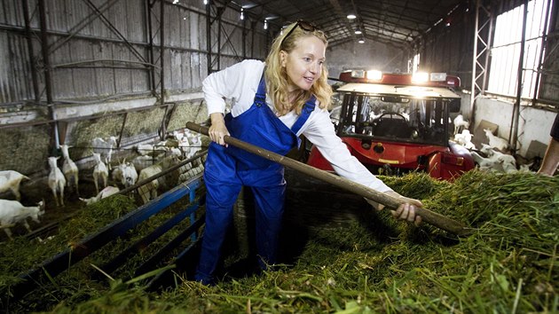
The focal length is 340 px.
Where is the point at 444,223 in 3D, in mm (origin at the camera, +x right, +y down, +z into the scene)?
(1031, 420, 2125)

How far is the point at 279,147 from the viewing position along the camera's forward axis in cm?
288

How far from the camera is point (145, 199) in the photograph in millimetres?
7270

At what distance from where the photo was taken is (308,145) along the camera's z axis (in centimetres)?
679

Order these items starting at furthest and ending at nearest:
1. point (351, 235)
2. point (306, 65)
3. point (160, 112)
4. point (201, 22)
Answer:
1. point (201, 22)
2. point (160, 112)
3. point (351, 235)
4. point (306, 65)

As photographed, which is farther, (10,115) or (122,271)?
(10,115)

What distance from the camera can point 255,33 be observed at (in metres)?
23.1

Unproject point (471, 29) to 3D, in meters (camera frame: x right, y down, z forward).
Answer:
(9.09, -6.02, 16.05)

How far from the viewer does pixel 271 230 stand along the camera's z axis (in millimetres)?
3275

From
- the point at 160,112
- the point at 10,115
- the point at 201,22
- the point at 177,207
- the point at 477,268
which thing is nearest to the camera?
the point at 477,268

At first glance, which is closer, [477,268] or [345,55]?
[477,268]

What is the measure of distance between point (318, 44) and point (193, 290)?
6.12ft

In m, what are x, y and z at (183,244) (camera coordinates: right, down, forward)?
(-1.16, 1.05, 4.09)

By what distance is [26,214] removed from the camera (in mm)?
5895

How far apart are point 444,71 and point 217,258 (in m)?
21.8

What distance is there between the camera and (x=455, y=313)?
1270 mm

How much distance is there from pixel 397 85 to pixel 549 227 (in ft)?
14.1

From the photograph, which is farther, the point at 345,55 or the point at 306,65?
the point at 345,55

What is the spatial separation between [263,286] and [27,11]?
976 cm

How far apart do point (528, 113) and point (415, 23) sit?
16334 millimetres

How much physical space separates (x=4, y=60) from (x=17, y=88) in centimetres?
69

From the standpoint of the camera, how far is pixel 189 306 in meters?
1.45

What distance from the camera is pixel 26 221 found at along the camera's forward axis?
19.8 ft
